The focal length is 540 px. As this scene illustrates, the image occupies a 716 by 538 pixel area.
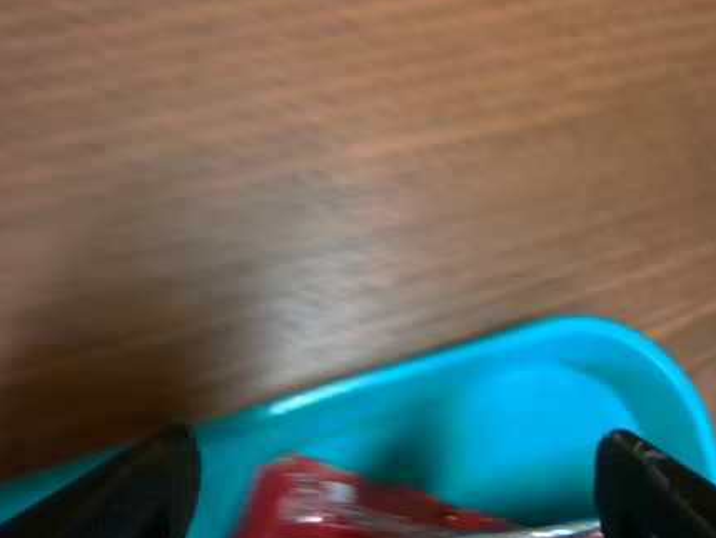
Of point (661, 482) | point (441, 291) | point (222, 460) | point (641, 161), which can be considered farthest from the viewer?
point (641, 161)

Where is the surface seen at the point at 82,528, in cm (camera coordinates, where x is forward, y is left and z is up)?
(6.5, 3.2, -3.0)

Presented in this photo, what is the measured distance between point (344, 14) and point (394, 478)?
14.4 centimetres

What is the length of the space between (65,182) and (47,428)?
2.48 inches

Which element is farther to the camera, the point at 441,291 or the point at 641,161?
the point at 641,161

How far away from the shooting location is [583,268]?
7.10 inches

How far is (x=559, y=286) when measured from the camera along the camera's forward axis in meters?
0.177

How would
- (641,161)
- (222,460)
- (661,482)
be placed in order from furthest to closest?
(641,161)
(222,460)
(661,482)

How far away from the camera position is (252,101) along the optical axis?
164 millimetres

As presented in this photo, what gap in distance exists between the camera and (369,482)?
5.93 inches

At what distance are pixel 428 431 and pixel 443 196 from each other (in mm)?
73

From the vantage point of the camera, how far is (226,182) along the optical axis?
159mm

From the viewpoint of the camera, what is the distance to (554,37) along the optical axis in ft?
0.633

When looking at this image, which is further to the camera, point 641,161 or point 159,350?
point 641,161

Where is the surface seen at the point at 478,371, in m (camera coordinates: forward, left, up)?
(0.156, -0.035, -0.030)

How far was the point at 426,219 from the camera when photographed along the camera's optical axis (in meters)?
0.170

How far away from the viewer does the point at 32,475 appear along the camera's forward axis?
13.5 cm

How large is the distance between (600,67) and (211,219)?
15.1 centimetres

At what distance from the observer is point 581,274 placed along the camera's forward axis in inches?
7.07

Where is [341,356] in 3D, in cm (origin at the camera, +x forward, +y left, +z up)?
(15.7, 0.4, -2.5)

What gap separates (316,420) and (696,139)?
17.8cm

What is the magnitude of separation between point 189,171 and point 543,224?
0.372 ft
